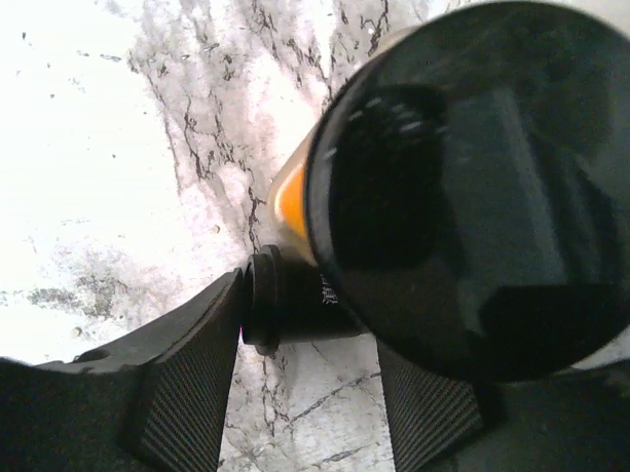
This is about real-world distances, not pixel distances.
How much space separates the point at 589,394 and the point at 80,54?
0.493 feet

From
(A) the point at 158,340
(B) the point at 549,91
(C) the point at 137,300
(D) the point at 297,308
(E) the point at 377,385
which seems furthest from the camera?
(E) the point at 377,385

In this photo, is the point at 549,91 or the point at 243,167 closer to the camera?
the point at 549,91

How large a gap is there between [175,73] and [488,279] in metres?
0.120

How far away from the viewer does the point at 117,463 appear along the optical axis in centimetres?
6.1

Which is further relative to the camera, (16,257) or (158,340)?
(16,257)

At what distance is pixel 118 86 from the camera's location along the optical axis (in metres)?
0.128

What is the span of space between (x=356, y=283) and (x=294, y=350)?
0.397ft

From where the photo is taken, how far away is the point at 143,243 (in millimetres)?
143

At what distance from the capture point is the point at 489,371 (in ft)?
0.163

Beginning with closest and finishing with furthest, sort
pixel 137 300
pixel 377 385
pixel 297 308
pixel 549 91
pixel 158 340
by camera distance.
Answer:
pixel 549 91, pixel 158 340, pixel 297 308, pixel 137 300, pixel 377 385

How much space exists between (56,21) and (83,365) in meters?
0.111

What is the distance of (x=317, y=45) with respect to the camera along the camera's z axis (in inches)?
5.26

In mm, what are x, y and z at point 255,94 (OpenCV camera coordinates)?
(-20, -47, 135)

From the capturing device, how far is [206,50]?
129 mm

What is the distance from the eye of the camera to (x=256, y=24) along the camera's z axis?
0.129 metres

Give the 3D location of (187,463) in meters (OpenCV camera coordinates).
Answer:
(-0.027, 0.049, 0.085)

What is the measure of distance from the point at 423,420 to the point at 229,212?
0.093m

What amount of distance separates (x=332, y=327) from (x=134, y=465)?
0.074 meters

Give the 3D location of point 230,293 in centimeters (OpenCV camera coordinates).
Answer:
(-2.6, 1.8, 12.6)

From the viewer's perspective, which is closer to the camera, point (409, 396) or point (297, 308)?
point (409, 396)

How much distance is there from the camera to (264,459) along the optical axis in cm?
17.3

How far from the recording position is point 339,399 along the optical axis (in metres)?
0.171
